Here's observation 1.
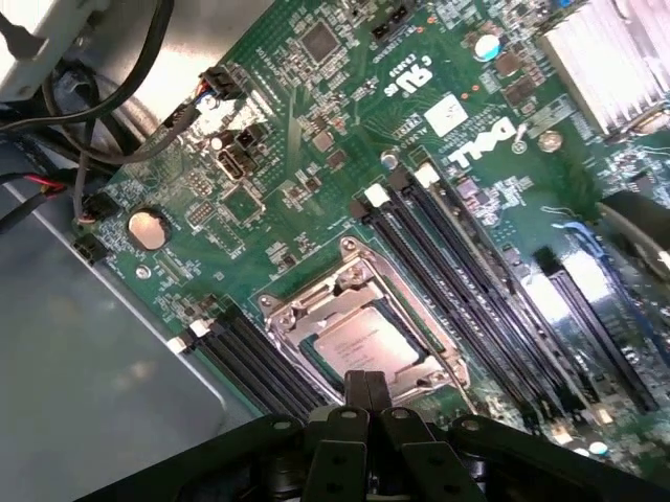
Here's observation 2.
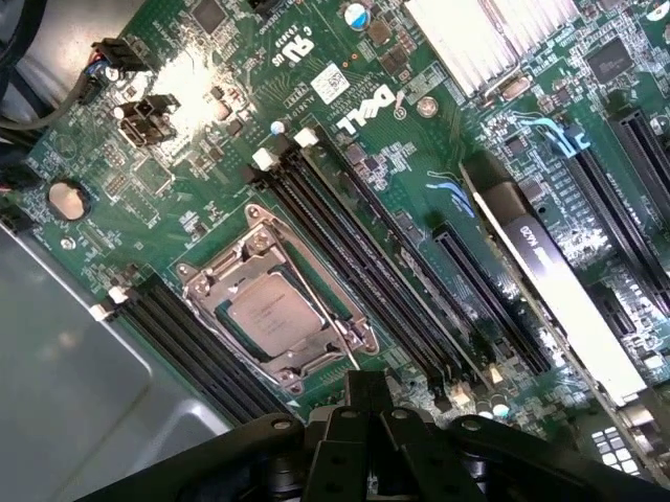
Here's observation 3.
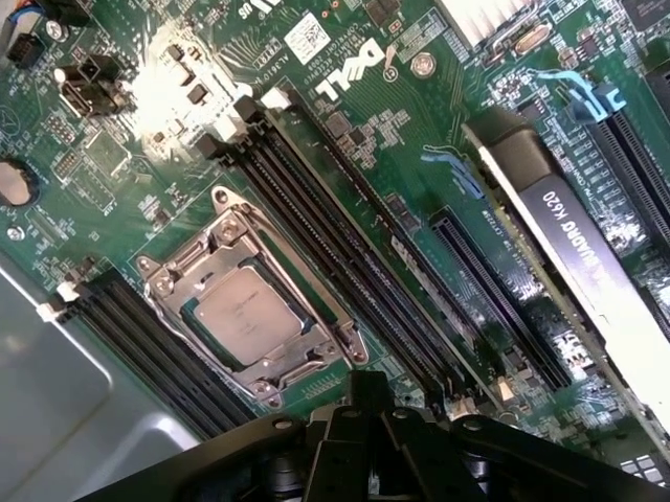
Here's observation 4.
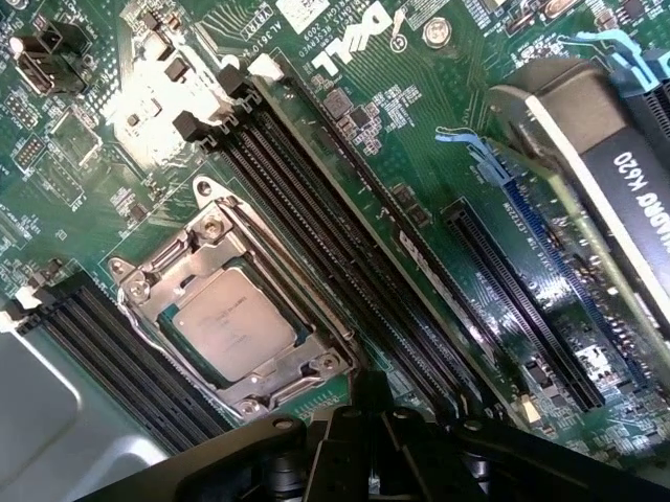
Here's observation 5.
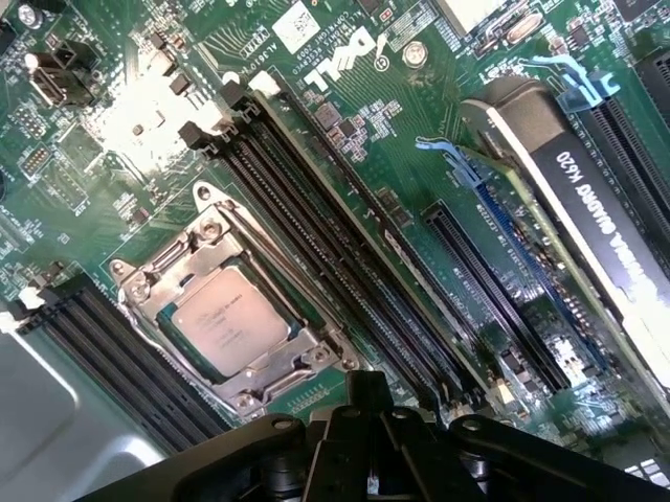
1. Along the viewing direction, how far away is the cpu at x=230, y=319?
6.8 inches
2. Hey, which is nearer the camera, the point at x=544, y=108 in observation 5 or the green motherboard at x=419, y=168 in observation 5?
The point at x=544, y=108 in observation 5
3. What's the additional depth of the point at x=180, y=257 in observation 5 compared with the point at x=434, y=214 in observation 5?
1.0 inches
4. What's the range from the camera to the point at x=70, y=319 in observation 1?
7.8 inches
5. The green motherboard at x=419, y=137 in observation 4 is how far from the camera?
5.3 inches
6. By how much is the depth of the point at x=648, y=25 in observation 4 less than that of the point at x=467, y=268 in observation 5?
1.5 inches
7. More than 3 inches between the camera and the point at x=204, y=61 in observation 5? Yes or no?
Yes
